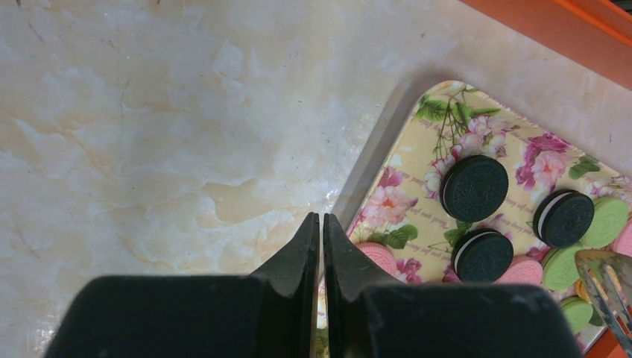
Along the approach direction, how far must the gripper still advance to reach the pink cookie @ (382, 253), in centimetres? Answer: It's 2.2 centimetres.
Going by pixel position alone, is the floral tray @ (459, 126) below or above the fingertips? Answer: In the 2D image, the floral tray @ (459, 126) is above the fingertips.
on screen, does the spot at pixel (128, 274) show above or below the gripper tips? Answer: The spot at pixel (128, 274) appears below the gripper tips in the image.
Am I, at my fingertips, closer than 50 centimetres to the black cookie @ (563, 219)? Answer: yes
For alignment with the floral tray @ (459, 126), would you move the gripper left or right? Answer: Looks like right.
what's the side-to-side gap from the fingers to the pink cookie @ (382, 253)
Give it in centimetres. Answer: For the pink cookie @ (382, 253): 4.2 centimetres right.
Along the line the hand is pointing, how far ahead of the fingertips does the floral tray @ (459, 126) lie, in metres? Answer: It's 0.078 metres.
